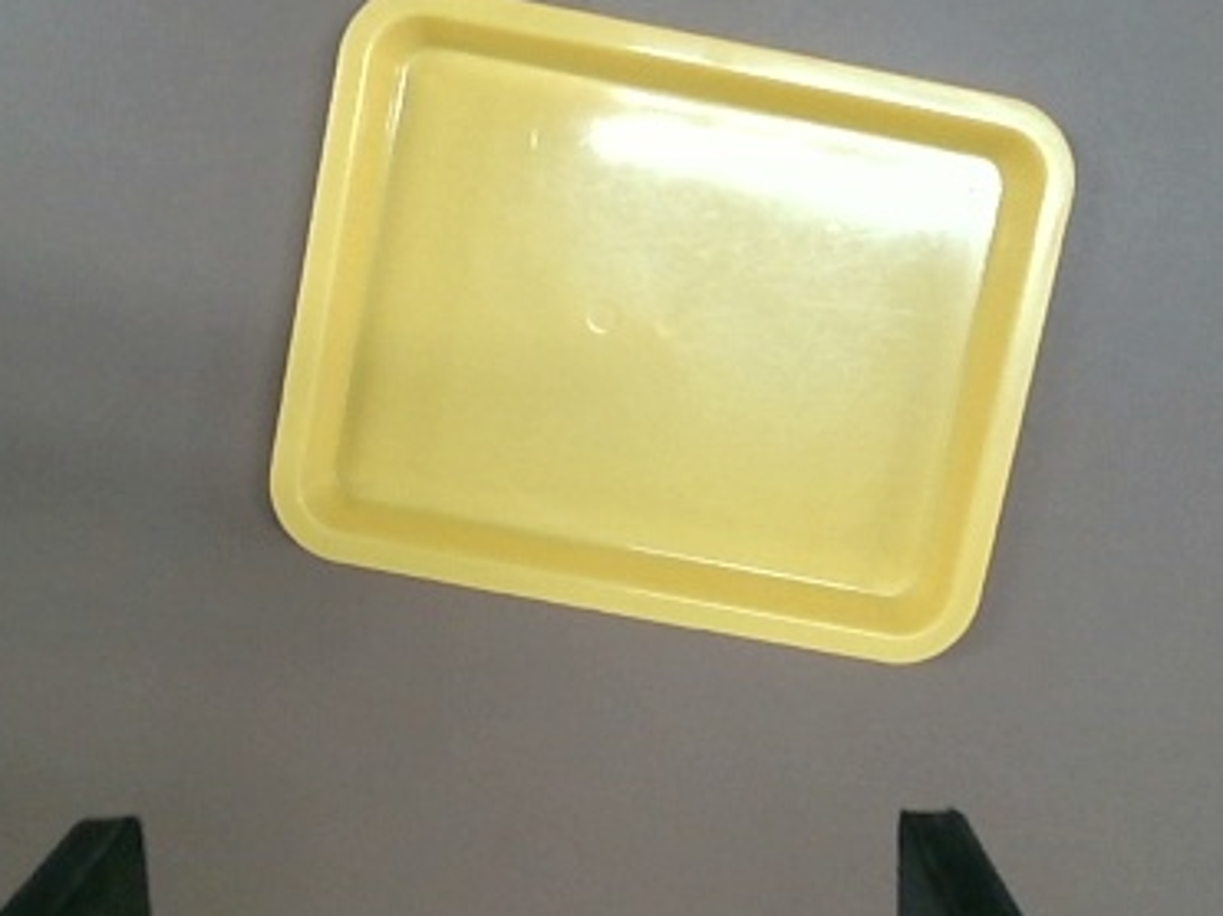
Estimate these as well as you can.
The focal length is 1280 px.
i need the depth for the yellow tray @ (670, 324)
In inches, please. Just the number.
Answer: 23.7
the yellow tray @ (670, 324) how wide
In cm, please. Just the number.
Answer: 33.2
